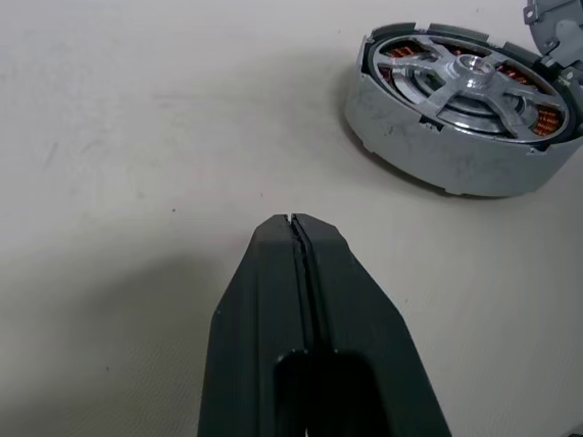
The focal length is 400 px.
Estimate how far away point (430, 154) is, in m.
0.144
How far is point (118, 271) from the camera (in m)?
0.116
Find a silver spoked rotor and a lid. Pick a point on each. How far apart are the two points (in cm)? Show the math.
Silver spoked rotor: at (462, 84), depth ≈ 15.4 cm
Lid: at (554, 10), depth ≈ 16.3 cm
Difference across the image ≈ 5.5 cm
Depth difference = 16.3 - 15.4 = 0.9 cm
Straight-line distance = √(difference across the image² + depth difference²) = √(5.5² + 0.9²) = 5.6 cm
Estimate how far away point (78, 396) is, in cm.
9.3
